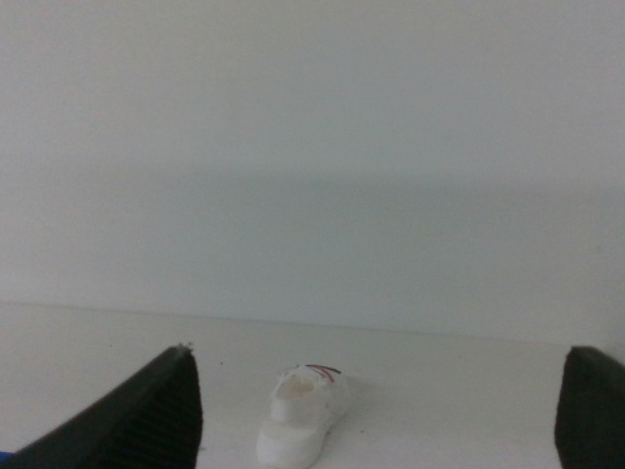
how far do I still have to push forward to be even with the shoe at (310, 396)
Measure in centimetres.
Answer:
Approx. 29.5 centimetres.
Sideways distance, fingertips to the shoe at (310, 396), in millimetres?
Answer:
Left 36 millimetres.
